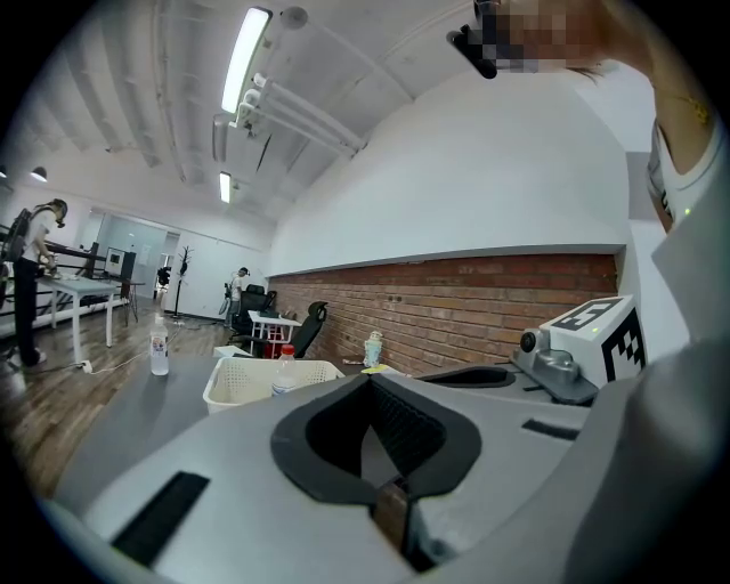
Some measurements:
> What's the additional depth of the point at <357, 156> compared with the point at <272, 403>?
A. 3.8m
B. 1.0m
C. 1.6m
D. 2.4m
C
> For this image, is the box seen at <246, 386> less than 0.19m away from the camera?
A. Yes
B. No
B
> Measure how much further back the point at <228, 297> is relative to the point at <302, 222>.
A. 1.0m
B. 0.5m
A
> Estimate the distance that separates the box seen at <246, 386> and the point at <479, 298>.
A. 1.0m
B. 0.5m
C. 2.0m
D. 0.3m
A
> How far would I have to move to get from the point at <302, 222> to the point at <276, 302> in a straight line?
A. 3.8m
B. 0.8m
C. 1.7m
C
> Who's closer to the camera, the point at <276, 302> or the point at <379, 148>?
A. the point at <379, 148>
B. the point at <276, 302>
A
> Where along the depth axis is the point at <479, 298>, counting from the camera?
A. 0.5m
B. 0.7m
B
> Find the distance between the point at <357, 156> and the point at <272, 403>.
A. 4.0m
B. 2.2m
B
